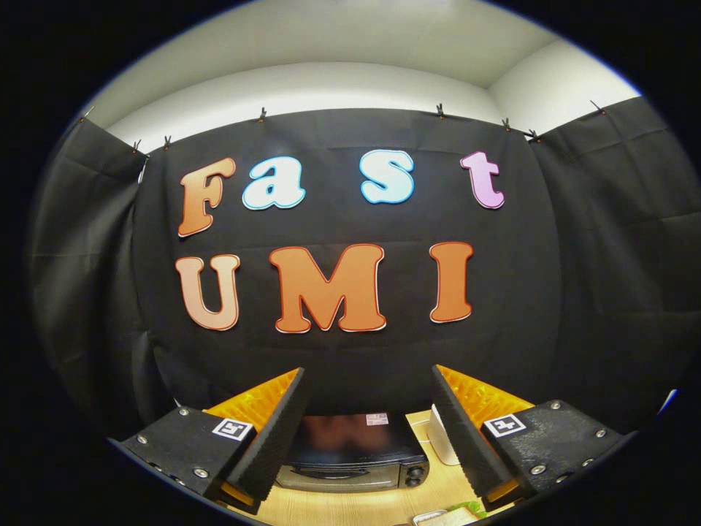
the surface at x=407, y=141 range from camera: 76 cm
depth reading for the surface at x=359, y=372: 68 cm
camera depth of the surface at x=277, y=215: 72 cm
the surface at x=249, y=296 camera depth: 69 cm
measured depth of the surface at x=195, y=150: 74 cm
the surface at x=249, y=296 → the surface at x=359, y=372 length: 44 cm
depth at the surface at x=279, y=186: 73 cm
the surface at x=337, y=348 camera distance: 68 cm
